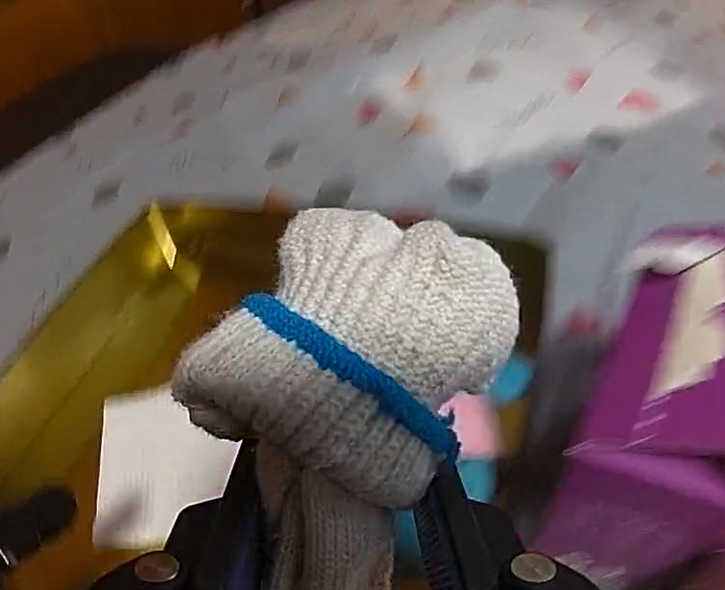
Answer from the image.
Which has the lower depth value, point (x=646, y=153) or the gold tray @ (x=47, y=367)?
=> The gold tray @ (x=47, y=367), it seems.
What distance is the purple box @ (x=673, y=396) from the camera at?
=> Close to 15.0 centimeters.
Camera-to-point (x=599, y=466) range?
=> Roughly 15.6 centimeters.
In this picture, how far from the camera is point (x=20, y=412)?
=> 31.0 centimeters.
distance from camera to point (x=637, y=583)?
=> Point (x=637, y=583) sits about 19.4 centimeters away.
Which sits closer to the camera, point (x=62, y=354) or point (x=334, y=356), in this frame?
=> Point (x=334, y=356) is the nearer one.
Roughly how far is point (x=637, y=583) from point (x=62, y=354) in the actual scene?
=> About 34.3 centimeters, straight-line.
